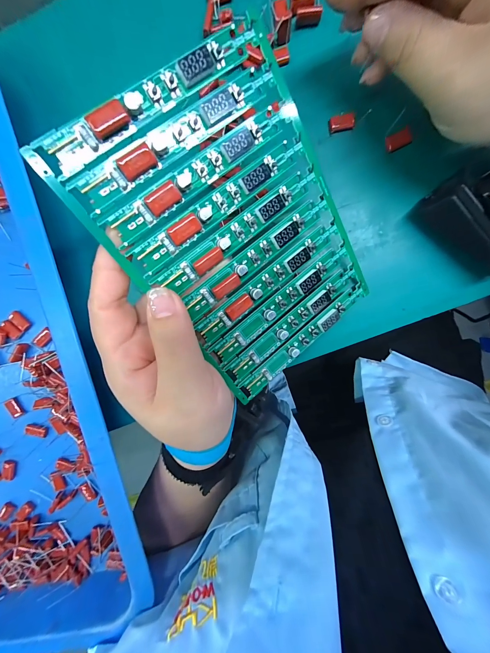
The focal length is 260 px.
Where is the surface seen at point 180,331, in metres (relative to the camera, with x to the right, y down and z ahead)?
(-0.031, 0.003, 0.128)

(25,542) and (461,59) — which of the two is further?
(25,542)

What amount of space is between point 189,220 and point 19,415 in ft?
0.697

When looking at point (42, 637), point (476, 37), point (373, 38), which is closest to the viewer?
point (476, 37)

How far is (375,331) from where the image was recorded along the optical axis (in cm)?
19.7

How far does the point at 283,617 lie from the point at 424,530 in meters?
0.093

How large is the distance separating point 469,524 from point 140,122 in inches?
10.14

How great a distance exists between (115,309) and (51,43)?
0.208 m

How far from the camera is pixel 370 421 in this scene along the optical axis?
0.708 feet

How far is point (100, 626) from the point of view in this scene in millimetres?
199

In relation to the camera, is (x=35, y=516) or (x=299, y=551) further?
(x=35, y=516)

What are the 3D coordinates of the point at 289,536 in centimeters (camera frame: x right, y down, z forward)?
(2.6, 12.2, 15.1)

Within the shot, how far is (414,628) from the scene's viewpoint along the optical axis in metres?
0.129

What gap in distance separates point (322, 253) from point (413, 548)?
18.0cm

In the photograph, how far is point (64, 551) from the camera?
0.225 meters

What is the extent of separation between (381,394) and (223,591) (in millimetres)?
185

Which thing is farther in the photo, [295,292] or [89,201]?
[295,292]

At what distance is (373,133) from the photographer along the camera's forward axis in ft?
0.578

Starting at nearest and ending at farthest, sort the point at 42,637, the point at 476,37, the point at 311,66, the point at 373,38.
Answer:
1. the point at 476,37
2. the point at 373,38
3. the point at 311,66
4. the point at 42,637

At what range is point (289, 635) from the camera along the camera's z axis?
4.90 inches

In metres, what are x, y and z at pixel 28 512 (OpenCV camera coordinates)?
(-0.184, 0.157, 0.221)

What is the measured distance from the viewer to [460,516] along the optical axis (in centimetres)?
14.4

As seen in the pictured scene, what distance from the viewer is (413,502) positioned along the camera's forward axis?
16.4 cm
